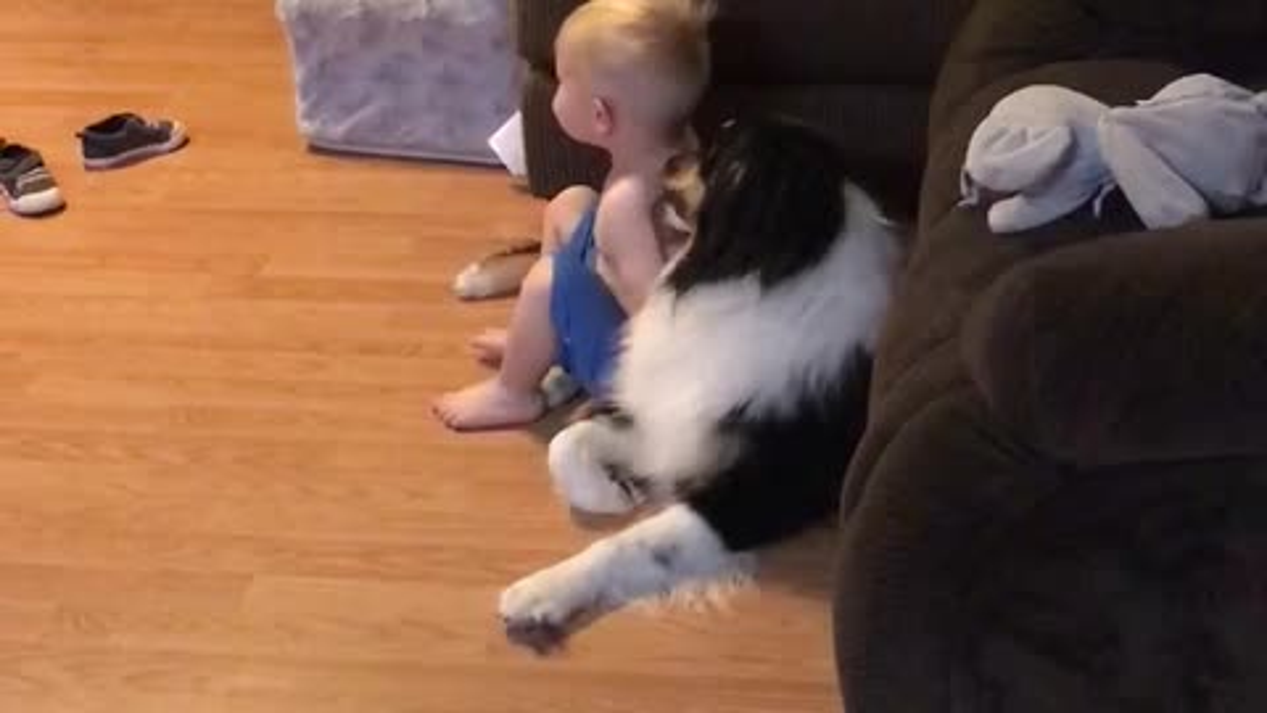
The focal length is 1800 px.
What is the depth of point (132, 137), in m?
2.904
